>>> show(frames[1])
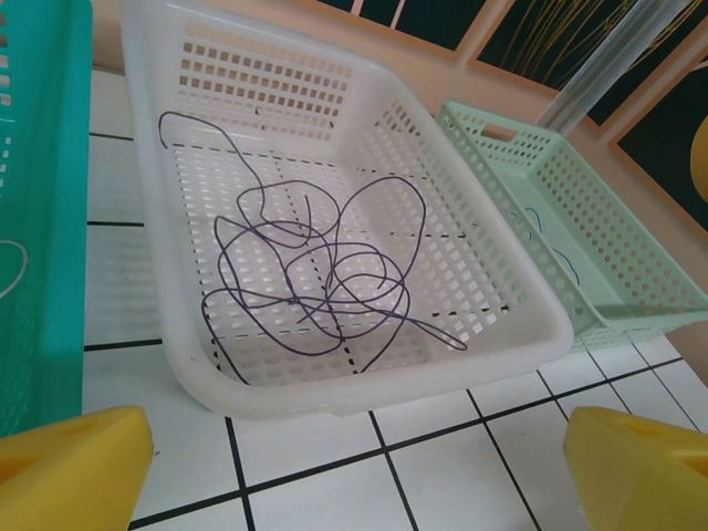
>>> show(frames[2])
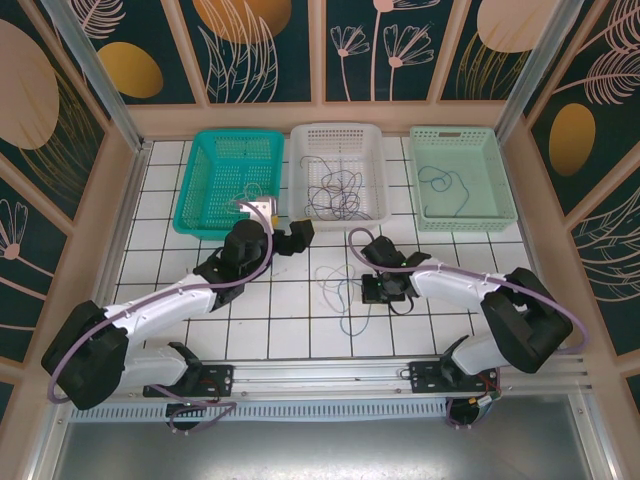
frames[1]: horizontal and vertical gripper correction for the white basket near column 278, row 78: Left by 3.0 in / up by 1.9 in
